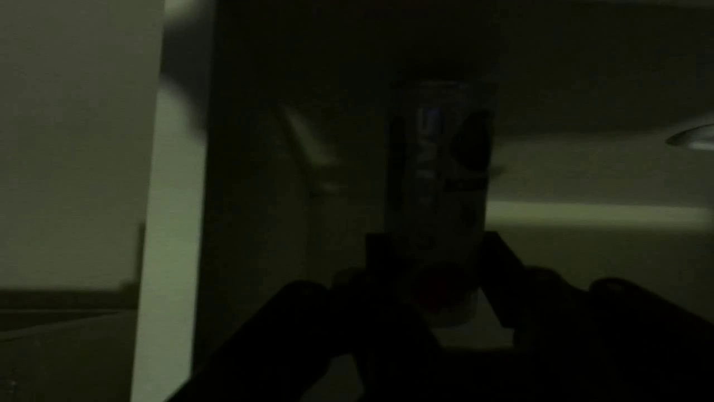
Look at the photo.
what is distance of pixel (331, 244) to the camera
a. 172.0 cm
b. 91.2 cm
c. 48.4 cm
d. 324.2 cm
c
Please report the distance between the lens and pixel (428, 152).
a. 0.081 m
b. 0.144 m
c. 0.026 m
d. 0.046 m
b
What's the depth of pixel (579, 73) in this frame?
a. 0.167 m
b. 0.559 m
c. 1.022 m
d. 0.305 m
a
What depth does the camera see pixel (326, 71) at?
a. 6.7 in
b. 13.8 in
a
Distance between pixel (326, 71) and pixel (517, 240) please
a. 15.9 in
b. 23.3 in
a
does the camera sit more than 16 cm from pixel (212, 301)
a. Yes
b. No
b
